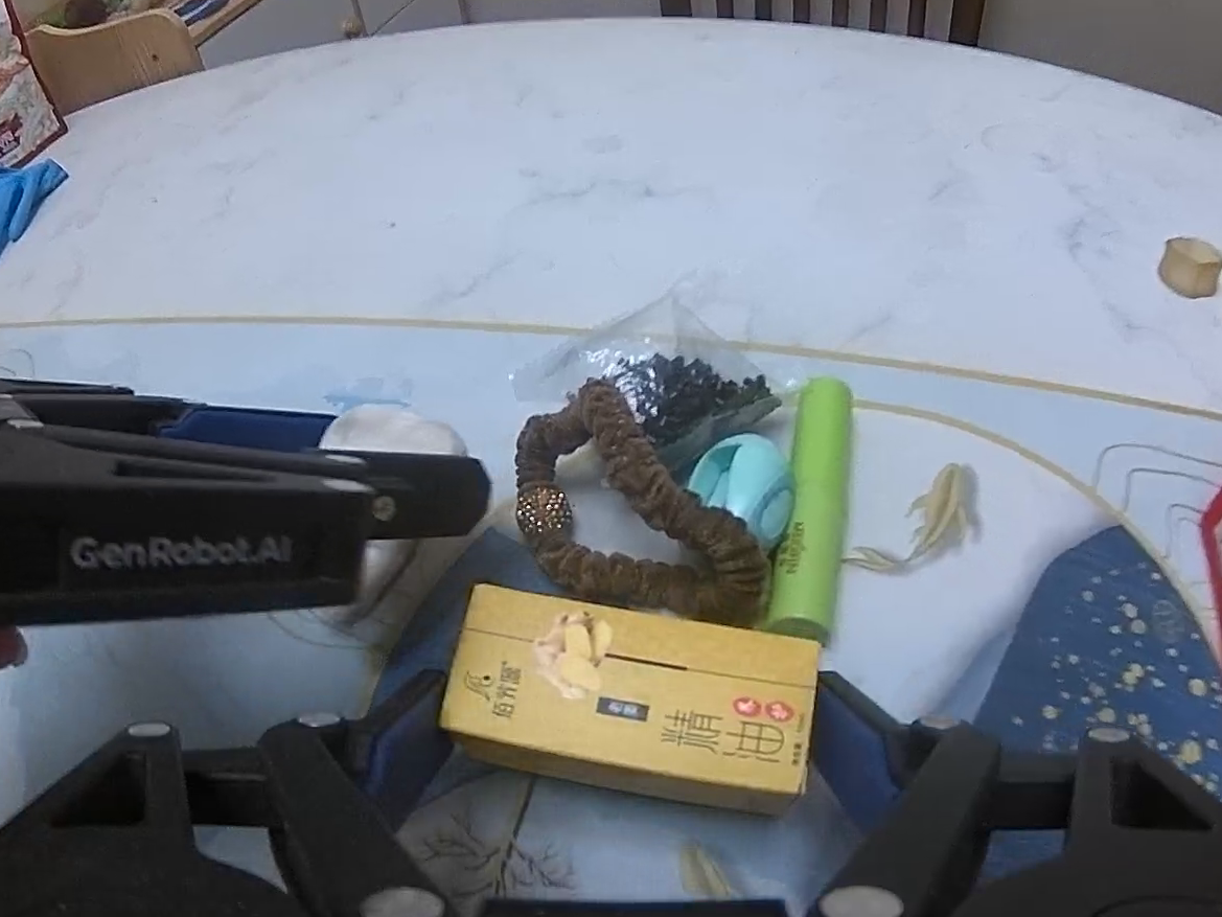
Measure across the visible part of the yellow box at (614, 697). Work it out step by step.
Actual size: about 6.2 cm
Endpoints: (452, 669), (809, 732)
Size in the image = sqrt((809 - 452)^2 + (732 - 669)^2) = 363 px
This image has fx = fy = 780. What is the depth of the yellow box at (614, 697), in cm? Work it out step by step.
Distance from the camera = focal length * actual size / size in the image = 780 * 6.2 / 363 = 13.3 cm
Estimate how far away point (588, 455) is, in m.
0.235
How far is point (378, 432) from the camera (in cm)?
17.6
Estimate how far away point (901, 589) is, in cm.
20.4
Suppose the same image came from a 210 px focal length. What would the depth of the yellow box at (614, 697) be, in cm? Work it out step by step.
Distance from the camera = focal length * actual size / size in the image = 210 * 6.2 / 363 = 3.6 cm
